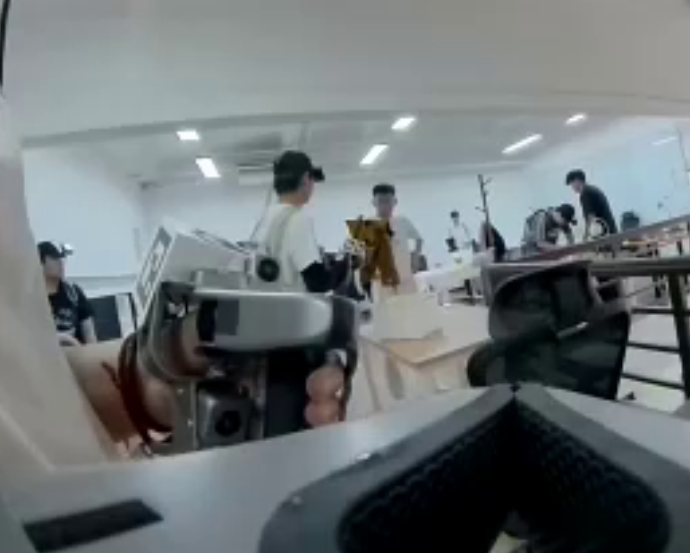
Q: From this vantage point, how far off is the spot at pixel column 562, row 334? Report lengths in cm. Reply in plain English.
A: In this image, the depth of the spot at pixel column 562, row 334 is roughly 68 centimeters.
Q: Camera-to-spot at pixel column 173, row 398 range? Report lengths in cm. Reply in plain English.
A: The distance from the camera to the spot at pixel column 173, row 398 is 27 centimeters.
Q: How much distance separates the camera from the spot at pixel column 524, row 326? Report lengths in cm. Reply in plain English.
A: The photo places the spot at pixel column 524, row 326 at a depth of 68 centimeters.
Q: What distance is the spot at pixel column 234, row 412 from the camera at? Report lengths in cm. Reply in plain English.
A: Looking through the camera, the spot at pixel column 234, row 412 is about 25 centimeters away.
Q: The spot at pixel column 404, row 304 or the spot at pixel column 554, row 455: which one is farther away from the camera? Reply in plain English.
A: Looking at the spot at pixel column 404, row 304 and the spot at pixel column 554, row 455, the one further back is the spot at pixel column 404, row 304.
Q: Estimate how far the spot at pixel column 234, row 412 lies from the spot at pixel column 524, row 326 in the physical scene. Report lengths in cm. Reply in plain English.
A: From the spot at pixel column 524, row 326 to the spot at pixel column 234, row 412 it is 57 centimeters.
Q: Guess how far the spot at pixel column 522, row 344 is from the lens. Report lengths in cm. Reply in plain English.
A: From the lens, the spot at pixel column 522, row 344 is about 68 centimeters away.
